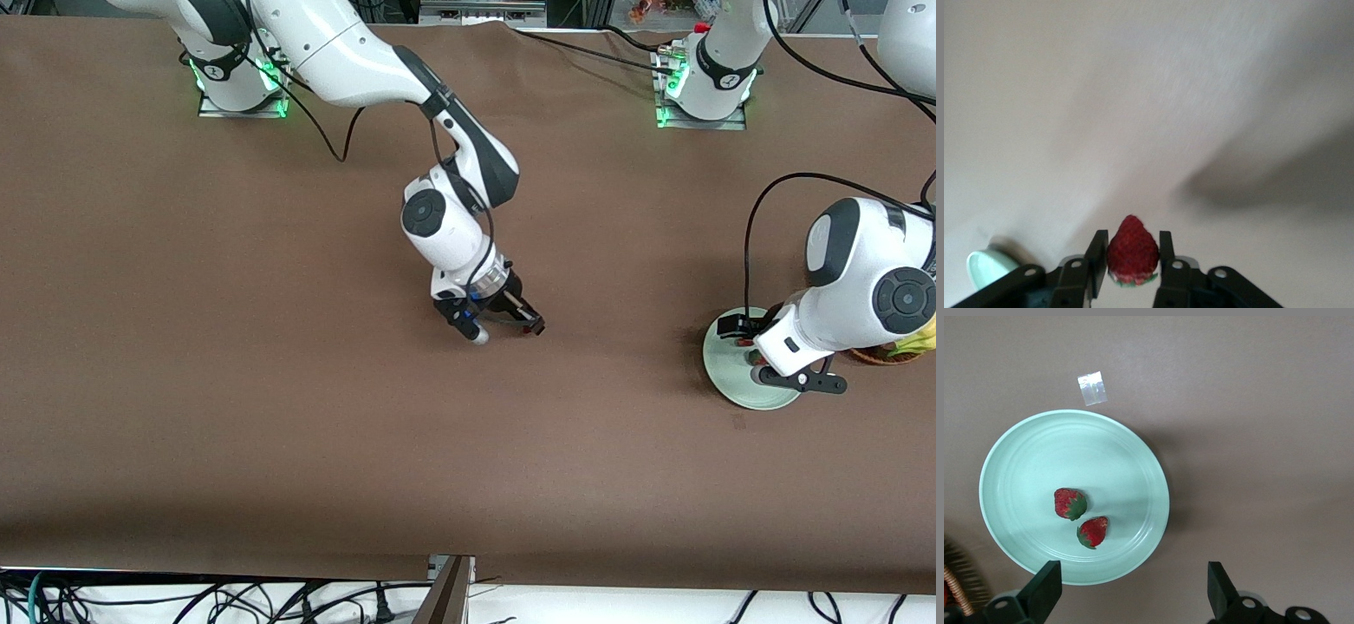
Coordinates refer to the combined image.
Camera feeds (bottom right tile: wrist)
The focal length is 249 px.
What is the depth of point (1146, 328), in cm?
24.2
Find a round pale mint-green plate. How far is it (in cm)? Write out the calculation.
Location: (1021, 451)
Opposite edges: (982, 467), (1166, 526)
Size in the image = √((1166 − 982)² + (526 − 467)²) = 193 px
Real size ≈ 20.0 cm
Depth = focal length × real size ÷ size in the image = 249 × 20.0 ÷ 193 = 25.8 cm
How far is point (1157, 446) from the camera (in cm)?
27.3
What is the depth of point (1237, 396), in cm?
26.1
